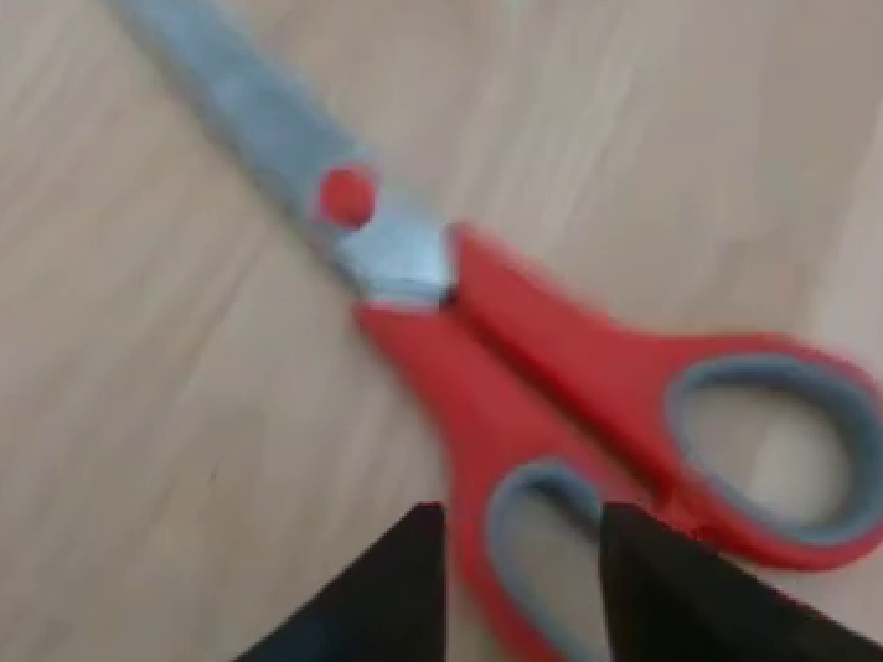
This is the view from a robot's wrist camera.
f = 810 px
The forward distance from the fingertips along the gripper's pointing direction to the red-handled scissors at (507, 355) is 32 mm.
